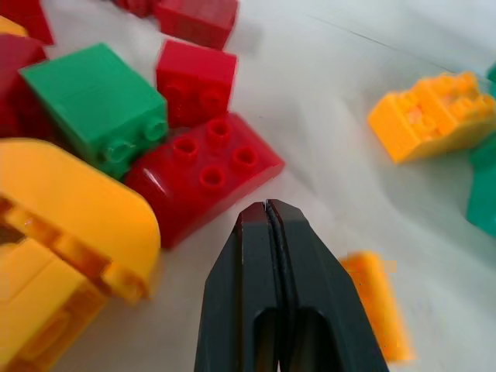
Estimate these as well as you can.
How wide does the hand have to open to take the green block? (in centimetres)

4.2 centimeters.

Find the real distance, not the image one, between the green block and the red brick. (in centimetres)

4.3 centimeters.

